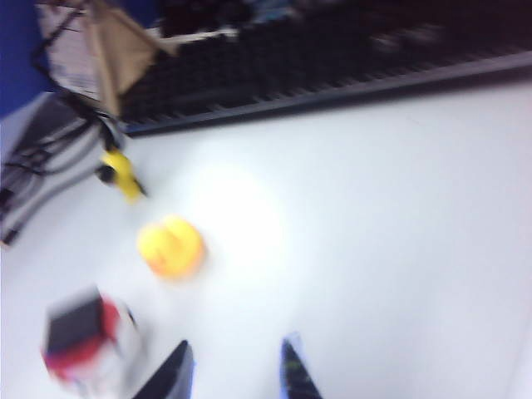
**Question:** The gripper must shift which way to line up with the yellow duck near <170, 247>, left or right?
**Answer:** Left

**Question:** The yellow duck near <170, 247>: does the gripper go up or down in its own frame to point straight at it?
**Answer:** Down

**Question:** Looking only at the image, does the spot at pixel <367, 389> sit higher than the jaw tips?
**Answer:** No

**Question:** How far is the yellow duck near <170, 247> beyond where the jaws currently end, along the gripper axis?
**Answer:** 15.4cm

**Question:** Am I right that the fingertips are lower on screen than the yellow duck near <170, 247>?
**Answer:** Yes

